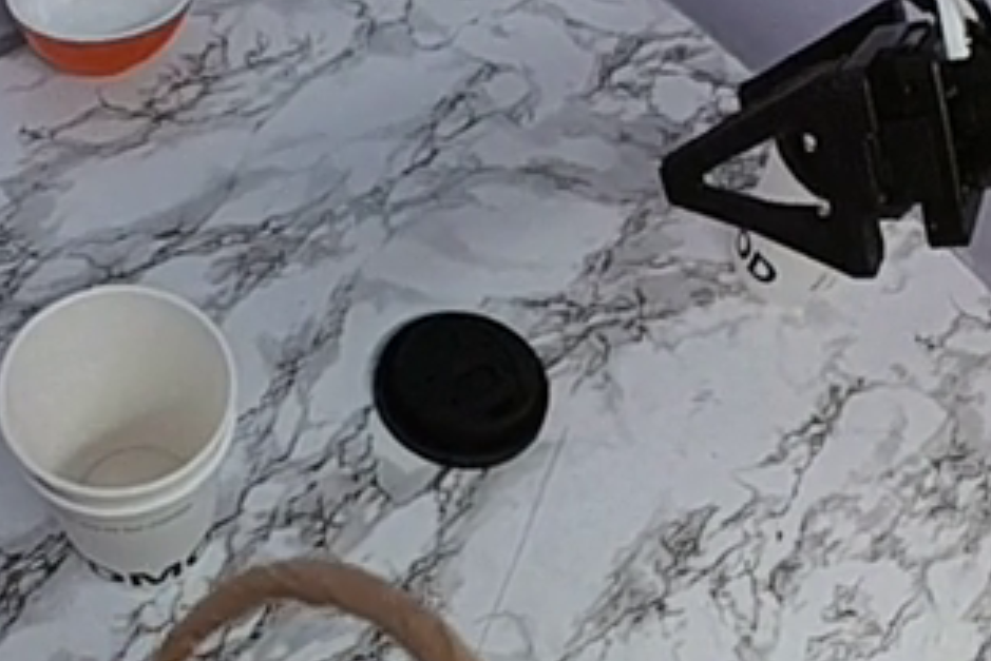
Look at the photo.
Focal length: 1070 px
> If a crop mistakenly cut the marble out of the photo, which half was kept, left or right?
left
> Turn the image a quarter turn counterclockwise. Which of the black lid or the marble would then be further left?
the black lid
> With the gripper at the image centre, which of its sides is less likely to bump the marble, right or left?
left
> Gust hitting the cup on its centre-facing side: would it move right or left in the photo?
left
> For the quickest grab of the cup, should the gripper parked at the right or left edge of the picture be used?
left
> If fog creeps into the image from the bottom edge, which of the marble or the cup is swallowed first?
the marble
